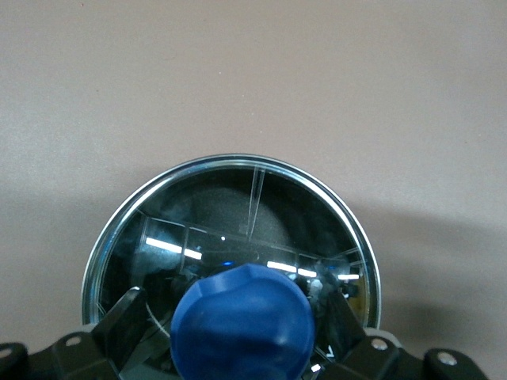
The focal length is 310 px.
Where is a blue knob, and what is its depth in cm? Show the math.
Location: (242, 324)
Edge pixels: (172, 322), (313, 322)
Size in pixels = 313 - 172 = 141 px
Real size ≈ 5.9 cm
Distance = focal length × real size / size in pixels = 310 × 5.9 / 141 = 13.0 cm
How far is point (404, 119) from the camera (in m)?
0.29
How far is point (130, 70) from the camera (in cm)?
26.0
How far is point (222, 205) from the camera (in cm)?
19.8
